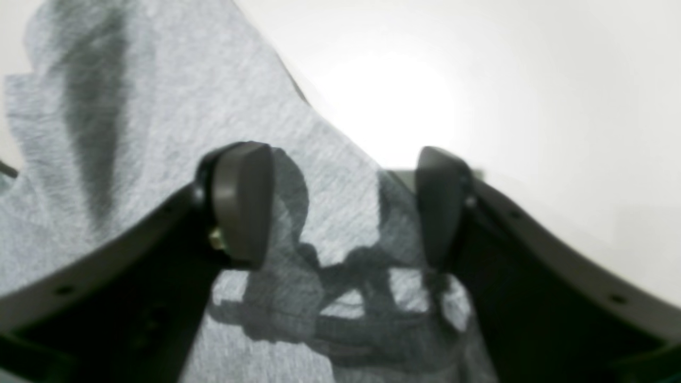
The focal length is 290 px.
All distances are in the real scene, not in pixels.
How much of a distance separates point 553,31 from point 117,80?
0.185 metres

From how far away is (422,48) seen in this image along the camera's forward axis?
0.114 metres

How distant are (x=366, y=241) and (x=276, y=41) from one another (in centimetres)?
9.4

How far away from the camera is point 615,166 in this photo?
0.350 ft

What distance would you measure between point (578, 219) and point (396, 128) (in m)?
0.078

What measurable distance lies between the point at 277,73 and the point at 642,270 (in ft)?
0.539

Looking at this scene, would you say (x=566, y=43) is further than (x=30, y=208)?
No

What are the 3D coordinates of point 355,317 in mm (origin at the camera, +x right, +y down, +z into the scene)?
(6, 54, 125)

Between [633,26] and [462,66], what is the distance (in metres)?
0.058

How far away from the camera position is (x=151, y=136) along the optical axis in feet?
0.462

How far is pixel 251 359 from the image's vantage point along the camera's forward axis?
143mm

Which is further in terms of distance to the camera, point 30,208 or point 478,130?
point 30,208

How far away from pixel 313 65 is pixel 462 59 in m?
0.060

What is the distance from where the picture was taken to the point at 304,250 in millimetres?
130

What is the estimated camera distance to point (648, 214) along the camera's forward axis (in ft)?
0.349

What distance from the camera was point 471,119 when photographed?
0.375 feet

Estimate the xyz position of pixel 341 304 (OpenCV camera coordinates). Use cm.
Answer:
(0.0, 4.9, 12.7)

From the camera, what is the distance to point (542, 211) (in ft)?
0.372

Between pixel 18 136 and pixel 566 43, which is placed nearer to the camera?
pixel 566 43

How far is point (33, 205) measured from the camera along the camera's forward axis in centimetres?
15.6

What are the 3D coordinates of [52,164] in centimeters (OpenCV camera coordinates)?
(-14.3, -1.4, 14.3)
